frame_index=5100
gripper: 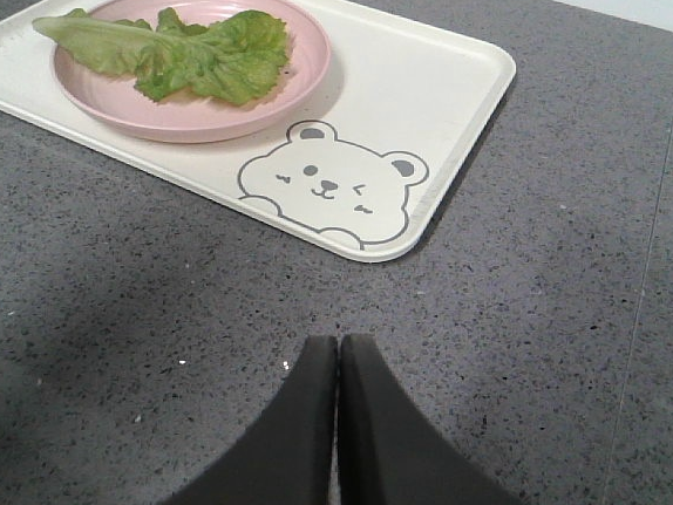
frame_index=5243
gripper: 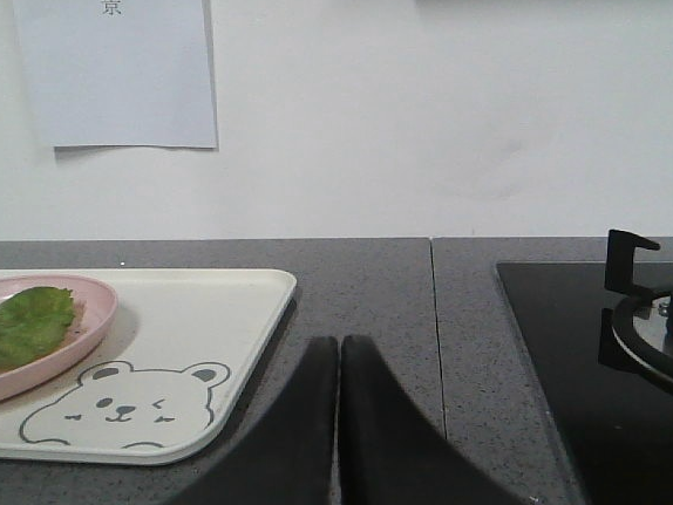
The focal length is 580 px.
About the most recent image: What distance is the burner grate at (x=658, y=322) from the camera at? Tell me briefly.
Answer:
Close to 441 mm.
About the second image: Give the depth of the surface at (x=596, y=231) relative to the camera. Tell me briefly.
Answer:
About 675 mm from the camera.
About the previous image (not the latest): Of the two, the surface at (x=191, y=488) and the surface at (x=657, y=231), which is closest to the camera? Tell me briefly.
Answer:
The surface at (x=191, y=488) is closest.
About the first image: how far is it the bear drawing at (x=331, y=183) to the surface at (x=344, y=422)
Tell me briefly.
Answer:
It comes to 293 mm.
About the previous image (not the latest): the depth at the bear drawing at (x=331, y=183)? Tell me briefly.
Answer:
Approximately 381 mm.
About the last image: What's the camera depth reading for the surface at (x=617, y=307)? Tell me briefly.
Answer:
Looks like 466 mm.
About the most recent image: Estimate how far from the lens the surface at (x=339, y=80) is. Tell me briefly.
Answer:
The surface at (x=339, y=80) sits about 648 mm away.
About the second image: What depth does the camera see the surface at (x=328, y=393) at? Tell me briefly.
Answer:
It's roughly 92 mm from the lens.
